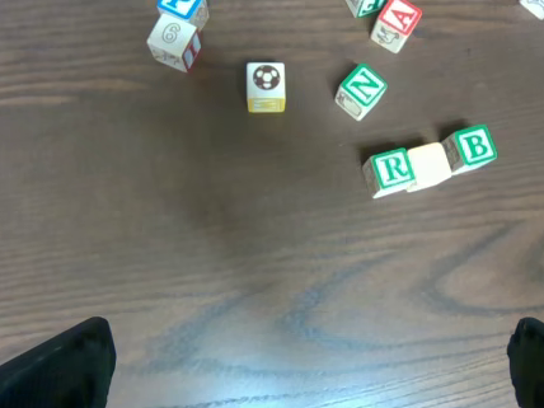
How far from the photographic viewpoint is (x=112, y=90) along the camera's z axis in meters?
0.35

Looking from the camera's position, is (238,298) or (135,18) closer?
(238,298)

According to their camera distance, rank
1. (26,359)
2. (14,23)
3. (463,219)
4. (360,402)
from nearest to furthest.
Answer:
(26,359), (360,402), (463,219), (14,23)

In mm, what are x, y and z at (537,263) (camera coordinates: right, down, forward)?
(225, 51, 332)

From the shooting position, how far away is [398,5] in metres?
0.34

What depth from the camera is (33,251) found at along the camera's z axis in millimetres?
330

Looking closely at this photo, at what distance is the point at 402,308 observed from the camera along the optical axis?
325 millimetres

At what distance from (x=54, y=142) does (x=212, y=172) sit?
0.13 m

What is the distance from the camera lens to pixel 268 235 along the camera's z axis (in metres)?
0.33

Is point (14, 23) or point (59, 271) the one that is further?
point (14, 23)

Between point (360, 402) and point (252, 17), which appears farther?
point (252, 17)

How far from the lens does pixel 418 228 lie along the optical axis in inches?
13.23

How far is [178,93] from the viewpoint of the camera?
35.4cm

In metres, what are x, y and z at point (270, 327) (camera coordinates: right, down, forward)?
(-0.001, 0.095, 0.322)

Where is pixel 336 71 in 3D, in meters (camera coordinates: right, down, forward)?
(0.057, -0.117, 0.359)

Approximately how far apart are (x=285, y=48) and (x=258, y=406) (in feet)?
0.96

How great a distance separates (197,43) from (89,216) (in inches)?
6.50

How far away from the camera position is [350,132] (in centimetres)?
34.9

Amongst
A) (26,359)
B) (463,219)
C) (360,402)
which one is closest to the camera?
(26,359)

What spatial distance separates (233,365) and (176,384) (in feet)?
0.14

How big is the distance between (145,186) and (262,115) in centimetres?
11.2

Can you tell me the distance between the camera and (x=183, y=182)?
0.34 metres

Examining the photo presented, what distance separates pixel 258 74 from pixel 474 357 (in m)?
0.28
